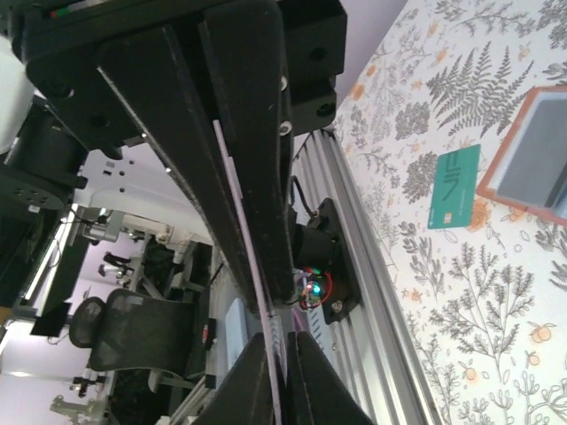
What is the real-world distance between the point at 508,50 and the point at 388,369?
1.131 feet

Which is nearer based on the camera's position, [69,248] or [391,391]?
[391,391]

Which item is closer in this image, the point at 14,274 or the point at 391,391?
the point at 391,391

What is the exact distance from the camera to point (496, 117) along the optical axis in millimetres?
370

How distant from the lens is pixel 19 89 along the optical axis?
0.872 ft

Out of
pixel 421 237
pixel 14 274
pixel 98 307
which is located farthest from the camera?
pixel 14 274

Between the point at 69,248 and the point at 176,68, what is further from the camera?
the point at 69,248

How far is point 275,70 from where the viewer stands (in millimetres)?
97

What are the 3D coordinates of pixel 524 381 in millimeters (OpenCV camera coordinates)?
(175, 122, 274)

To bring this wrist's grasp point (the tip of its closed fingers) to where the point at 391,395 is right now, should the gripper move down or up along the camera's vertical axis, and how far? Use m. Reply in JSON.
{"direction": "down", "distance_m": 0.148}

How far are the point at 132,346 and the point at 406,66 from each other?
7.056 feet

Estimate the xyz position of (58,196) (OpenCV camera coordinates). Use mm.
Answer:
(-220, -16, 366)

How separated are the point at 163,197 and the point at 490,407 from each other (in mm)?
359

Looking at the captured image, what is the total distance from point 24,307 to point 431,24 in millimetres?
3775

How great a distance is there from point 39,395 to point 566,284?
4.03m

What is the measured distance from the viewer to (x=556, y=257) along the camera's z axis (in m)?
0.28

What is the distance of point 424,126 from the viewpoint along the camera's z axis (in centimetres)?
46.2

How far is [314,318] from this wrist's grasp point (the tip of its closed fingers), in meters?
0.47

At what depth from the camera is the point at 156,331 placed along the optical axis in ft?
7.36

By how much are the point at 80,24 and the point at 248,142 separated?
0.182 feet

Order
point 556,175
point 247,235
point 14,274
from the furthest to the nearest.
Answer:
1. point 14,274
2. point 556,175
3. point 247,235

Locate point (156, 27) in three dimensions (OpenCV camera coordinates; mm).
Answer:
(-33, -48, 98)

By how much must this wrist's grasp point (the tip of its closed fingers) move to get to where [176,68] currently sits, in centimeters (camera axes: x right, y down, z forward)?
(-2.8, -7.1, 0.1)

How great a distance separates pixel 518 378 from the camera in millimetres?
279

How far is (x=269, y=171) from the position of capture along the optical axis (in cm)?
9.4

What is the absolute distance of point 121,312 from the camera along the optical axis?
2.28 m

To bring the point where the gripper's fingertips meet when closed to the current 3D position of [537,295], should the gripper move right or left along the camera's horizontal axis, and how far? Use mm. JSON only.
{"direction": "right", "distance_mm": 190}
